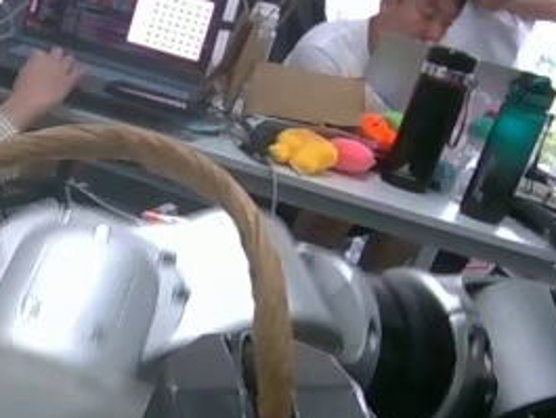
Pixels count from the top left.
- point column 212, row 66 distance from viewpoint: 149.5 cm
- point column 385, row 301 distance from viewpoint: 30.3 cm
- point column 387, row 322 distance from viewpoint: 29.8 cm
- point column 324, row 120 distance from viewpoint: 141.6 cm
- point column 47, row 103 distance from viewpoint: 115.9 cm
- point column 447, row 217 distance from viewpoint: 126.0 cm
